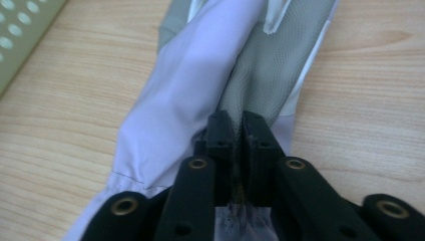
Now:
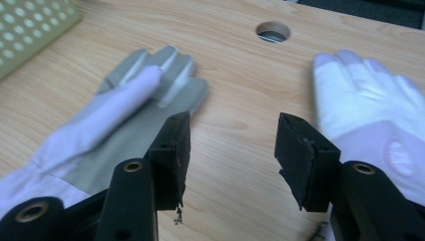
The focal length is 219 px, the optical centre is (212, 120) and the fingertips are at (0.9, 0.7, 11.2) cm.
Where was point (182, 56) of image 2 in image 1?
out of view
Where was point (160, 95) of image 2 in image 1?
[265, 14]
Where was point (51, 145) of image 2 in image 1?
[135, 139]
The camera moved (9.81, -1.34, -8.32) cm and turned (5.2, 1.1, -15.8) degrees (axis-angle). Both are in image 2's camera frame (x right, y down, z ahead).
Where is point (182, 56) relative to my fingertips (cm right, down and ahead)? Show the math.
Match in image 1: out of view, so can't triangulate
Depth by eye ≈ 26.6 cm
Right of the camera = (x − centre x) × depth / focal length = (182 − 212) × 26.6 / 219 = -3.6 cm
Down from the camera = (y − centre y) × depth / focal length = (56 − 120) × 26.6 / 219 = -7.8 cm
From the fingertips = (right, down, depth) − fingertips = (-3.6, -7.8, 26.6) − (0.9, 0.7, 11.2) = (-4.5, -8.5, 15.4) cm
Between the fingers? no
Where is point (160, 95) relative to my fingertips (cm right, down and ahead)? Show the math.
Match in image 1: (265, 14)
Lens distortion: small
With the camera's turn undone = (265, 14) rotated by (-5.2, -1.1, 15.8) degrees = (282, 55)
Disparity in x = 282 − 160 = 122 px
Pixels from centre = 282 − 212 = 70 px
Depth = (focal length × move right − pixels from centre × move ahead) / disparity = (219 × 9.81 − 70 × (-8.32)) / 122 = (2148.39 − (-582.4)) / 122 = 2730.79 / 122 = 22.4 cm
Right of the camera = (x − centre x) × depth / focal length = (160 − 212) × 22.4 / 219 = -5.3 cm
Down from the camera = (y − centre y) × depth / focal length = (95 − 120) × 22.4 / 219 = -2.6 cm
From the fingertips = (right, down, depth) − fingertips = (-5.3, -2.6, 22.4) − (0.9, 0.7, 11.2) = (-6.2, -3.3, 11.2) cm
Between the fingers? no
